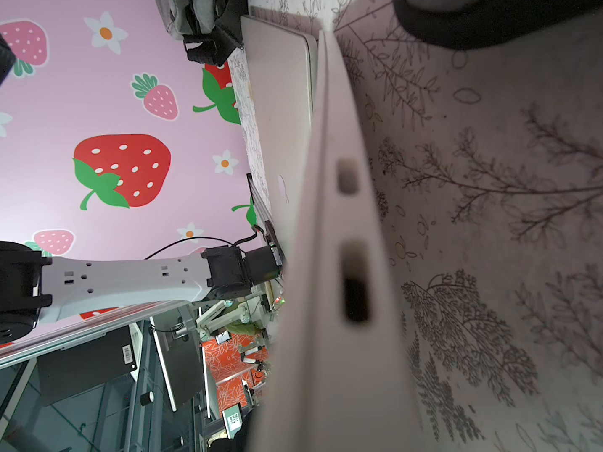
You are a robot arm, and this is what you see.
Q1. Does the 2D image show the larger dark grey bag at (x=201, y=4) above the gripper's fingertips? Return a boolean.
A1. True

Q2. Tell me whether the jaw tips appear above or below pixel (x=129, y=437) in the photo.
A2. Above

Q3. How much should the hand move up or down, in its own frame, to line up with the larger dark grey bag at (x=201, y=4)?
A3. 15.7 cm up

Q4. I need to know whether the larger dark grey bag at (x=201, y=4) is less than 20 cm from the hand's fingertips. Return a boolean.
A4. False

